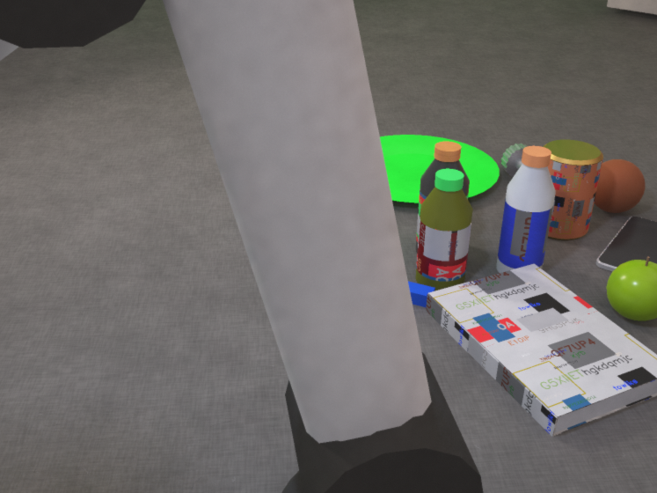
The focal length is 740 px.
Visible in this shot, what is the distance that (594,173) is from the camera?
0.885 meters

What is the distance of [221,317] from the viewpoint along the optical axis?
2.582 feet

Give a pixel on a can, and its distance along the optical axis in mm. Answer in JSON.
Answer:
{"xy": [573, 187], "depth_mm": 888}

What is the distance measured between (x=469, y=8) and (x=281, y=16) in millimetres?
1896

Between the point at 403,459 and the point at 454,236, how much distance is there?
1.348 feet

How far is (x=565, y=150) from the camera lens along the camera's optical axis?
90.2 cm

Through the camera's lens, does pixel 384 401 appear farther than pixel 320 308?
Yes

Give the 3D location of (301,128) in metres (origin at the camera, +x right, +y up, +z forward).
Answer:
(-0.012, 0.052, 0.323)

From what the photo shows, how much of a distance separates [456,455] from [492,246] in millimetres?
529

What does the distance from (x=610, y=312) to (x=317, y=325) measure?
51.9cm

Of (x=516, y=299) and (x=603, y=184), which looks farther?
(x=603, y=184)

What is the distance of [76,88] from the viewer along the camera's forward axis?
4.744 feet

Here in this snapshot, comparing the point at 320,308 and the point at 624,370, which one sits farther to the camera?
the point at 624,370

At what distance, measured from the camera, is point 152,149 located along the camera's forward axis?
118.4 centimetres

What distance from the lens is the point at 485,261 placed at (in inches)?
34.93

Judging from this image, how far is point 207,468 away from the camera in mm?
604

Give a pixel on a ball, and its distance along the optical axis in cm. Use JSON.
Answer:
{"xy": [619, 186], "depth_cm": 95.0}

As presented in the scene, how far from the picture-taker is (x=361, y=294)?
1.230ft

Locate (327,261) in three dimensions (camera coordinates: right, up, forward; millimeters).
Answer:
(0, -8, 360)

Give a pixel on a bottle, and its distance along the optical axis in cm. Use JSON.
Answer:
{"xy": [527, 212], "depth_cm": 80.5}
